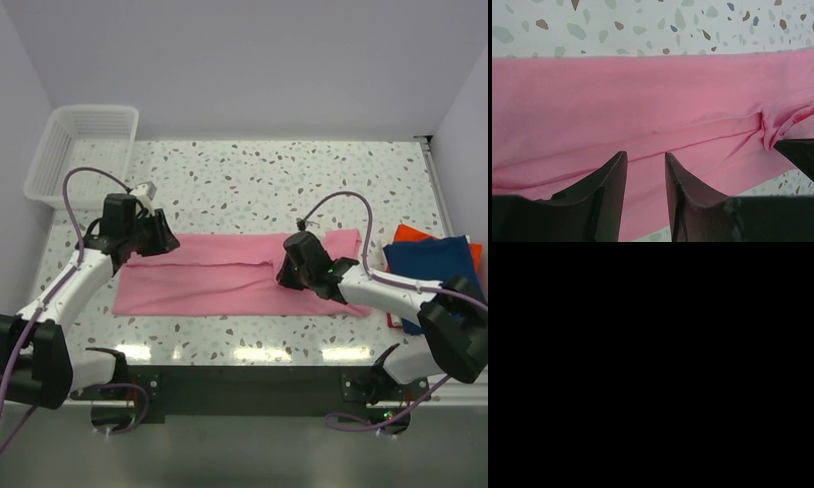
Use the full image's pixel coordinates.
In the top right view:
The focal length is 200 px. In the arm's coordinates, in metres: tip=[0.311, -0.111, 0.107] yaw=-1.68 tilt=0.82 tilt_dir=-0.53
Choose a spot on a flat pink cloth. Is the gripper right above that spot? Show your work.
Flat pink cloth: at (643, 96)
Where the gripper would land: (615, 134)
Offset right in the picture ≈ 0.037 m
Offset up in the picture ≈ 0.046 m
Picture right, in the arm's axes = (cos(yaw), sin(yaw)) = (cos(-1.68), sin(-1.68)) = (-0.109, -0.994)
Picture up, in the arm's axes = (-sin(yaw), cos(yaw)) = (0.994, -0.109)
Move = offset right × picture right + offset up × picture up = 0.037 × (-0.109, -0.994) + 0.046 × (0.994, -0.109) = (0.042, -0.042) m
Goal = tip + move = (0.311, -0.111) + (0.042, -0.042) = (0.353, -0.153) m
Length of the move = √(0.042² + (-0.042)²) = 0.059 m
Lined up (within 0.02 m)? 0.059 ≥ 0.02, so no
